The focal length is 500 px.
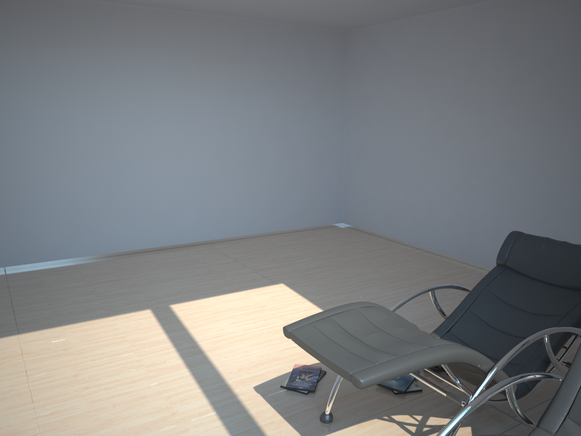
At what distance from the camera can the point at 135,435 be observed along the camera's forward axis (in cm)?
276

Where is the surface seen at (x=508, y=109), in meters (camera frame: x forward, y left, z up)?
(5.33, -2.30, 1.15)

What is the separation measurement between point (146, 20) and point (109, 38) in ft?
1.59

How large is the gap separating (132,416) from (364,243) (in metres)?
4.47

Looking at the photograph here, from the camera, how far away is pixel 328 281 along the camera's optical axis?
5326 millimetres

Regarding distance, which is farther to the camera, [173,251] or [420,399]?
[173,251]

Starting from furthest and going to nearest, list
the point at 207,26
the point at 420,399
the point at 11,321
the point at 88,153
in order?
the point at 207,26 > the point at 88,153 > the point at 11,321 > the point at 420,399

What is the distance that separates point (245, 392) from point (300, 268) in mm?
2659

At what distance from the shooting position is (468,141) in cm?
580

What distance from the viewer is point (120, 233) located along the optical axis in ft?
20.2

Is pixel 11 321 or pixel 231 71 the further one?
pixel 231 71

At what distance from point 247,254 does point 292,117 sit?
2143 mm

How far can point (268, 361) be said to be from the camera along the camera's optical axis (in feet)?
11.8

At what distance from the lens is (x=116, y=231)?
20.1ft

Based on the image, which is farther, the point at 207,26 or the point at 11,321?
the point at 207,26

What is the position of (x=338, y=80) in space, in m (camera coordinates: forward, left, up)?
(7.47, -0.71, 2.03)

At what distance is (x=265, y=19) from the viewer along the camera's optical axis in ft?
21.5

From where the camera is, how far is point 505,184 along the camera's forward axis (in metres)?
5.44

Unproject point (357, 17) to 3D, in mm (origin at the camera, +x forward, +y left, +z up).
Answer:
(6386, -846, 2545)

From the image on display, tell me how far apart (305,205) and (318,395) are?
4.58 m

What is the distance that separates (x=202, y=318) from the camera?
434cm

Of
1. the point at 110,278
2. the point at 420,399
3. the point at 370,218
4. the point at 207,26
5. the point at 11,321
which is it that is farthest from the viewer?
the point at 370,218

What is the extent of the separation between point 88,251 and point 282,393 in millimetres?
3744
